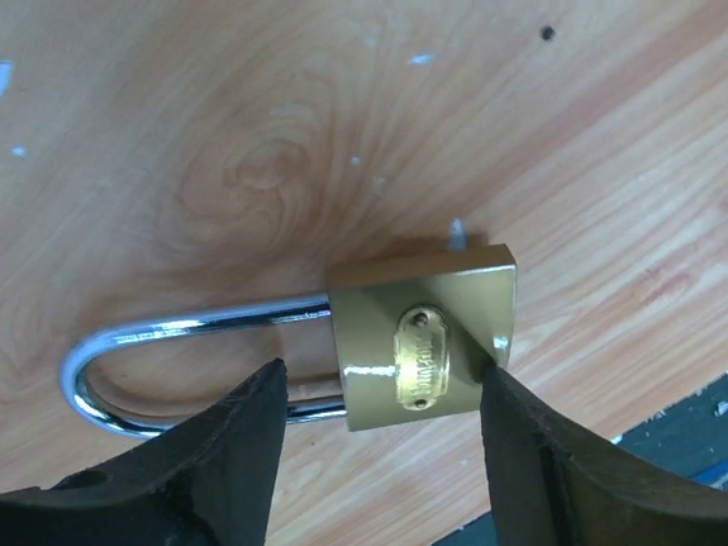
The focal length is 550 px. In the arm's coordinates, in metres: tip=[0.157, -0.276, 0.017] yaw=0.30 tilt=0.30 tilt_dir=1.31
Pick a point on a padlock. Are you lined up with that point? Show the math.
Padlock: pixel (417, 309)
Spot straight below the gripper: (383, 373)
Error right in the picture ≈ 0.006 m
Error up in the picture ≈ 0.026 m
Picture right, in the arm's axes = (cos(yaw), sin(yaw)) = (cos(0.30), sin(0.30)) = (0.955, 0.296)
Picture up, in the arm's axes = (-sin(yaw), cos(yaw)) = (-0.296, 0.955)
Move = error right × picture right + error up × picture up = 0.006 × (0.955, 0.296) + 0.026 × (-0.296, 0.955) = (-0.002, 0.027) m
Goal = tip + move = (0.157, -0.276) + (-0.002, 0.027) = (0.155, -0.249) m
Distance to move = √((-0.002)² + 0.027²) = 0.027 m
Lined up (within 0.02 m)? 0.027 ≥ 0.02, so no
